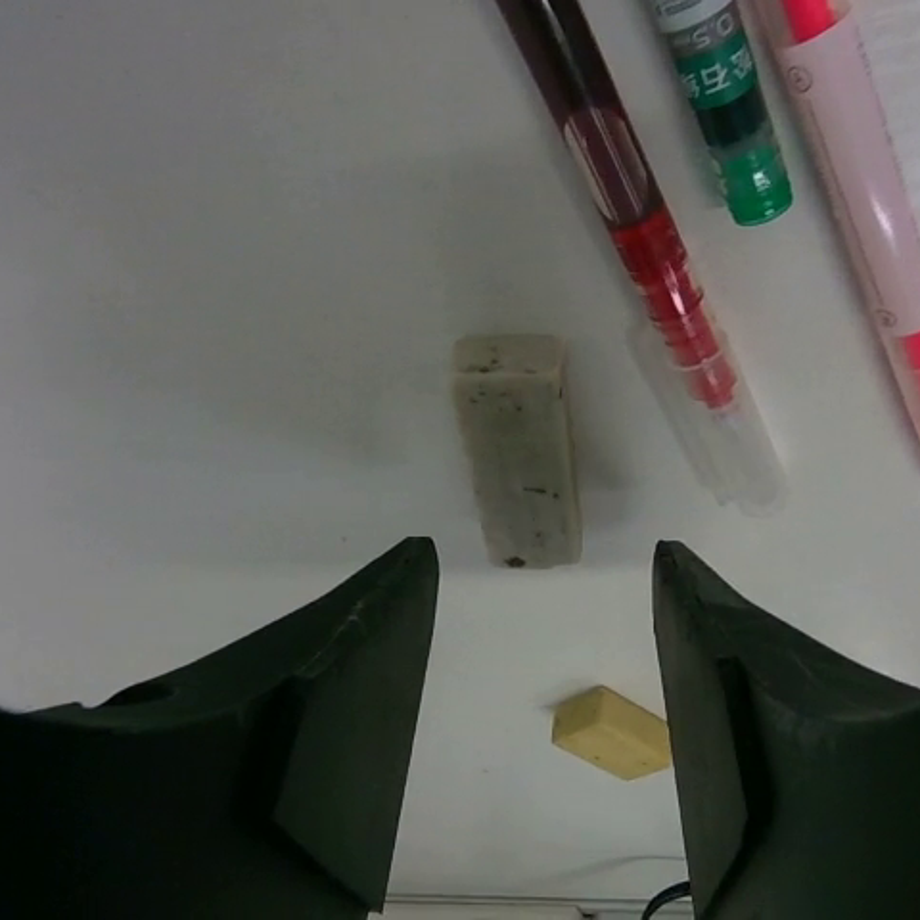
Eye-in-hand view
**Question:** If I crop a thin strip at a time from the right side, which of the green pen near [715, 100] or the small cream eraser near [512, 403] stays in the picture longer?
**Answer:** the small cream eraser

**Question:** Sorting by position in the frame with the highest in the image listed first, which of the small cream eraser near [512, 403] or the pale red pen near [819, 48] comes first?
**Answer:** the pale red pen

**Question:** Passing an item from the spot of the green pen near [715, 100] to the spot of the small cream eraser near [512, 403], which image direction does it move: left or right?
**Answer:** left

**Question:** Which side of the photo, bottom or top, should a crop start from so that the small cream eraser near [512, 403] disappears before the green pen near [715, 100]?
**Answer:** bottom

